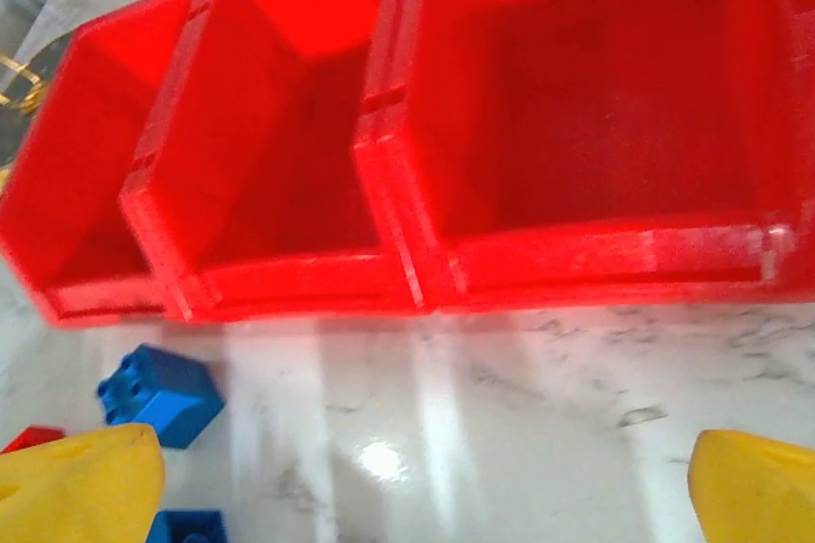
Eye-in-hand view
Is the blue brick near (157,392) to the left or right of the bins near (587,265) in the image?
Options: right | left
left
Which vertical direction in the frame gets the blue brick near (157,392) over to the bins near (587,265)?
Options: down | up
up
